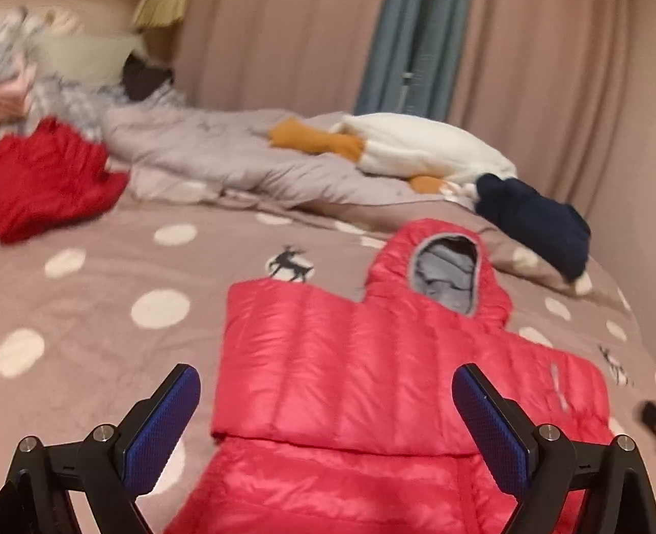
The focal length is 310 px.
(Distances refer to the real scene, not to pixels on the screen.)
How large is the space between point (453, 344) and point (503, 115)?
125.1cm

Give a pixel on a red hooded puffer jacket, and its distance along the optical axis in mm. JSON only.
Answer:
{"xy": [371, 387], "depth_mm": 208}

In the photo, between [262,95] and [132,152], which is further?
[262,95]

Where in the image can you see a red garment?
(45, 177)

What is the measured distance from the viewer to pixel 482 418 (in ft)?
0.269

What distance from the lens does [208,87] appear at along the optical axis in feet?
4.099

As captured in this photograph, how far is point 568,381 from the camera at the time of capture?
263 mm

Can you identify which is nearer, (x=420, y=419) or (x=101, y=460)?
(x=101, y=460)

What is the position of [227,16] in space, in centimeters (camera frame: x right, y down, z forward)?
(-46.4, -117.6, 106.8)

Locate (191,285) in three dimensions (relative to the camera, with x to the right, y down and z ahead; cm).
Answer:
(-16.2, 2.1, 34.9)

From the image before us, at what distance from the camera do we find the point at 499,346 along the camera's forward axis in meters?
0.263

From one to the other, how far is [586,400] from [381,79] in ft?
4.173

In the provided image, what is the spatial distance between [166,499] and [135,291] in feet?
0.789

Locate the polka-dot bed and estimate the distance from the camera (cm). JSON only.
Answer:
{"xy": [75, 335], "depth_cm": 23.5}

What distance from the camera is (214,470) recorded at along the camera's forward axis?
0.494 feet

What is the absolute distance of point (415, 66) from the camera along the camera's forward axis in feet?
3.584

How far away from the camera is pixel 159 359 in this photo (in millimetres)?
247

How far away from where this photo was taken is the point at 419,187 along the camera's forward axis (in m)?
0.682

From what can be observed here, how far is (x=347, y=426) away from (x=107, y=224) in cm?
47.9

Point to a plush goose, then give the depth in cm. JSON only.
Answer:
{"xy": [411, 151], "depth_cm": 68.6}

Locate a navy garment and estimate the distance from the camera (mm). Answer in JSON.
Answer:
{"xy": [534, 223], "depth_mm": 555}

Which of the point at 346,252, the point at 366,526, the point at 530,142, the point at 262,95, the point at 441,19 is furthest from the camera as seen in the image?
the point at 262,95
